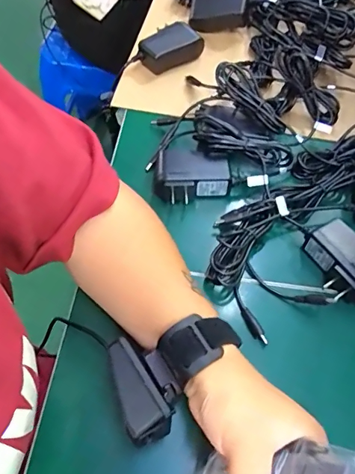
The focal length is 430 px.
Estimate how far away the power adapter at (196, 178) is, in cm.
41.4
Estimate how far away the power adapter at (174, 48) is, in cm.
51.7
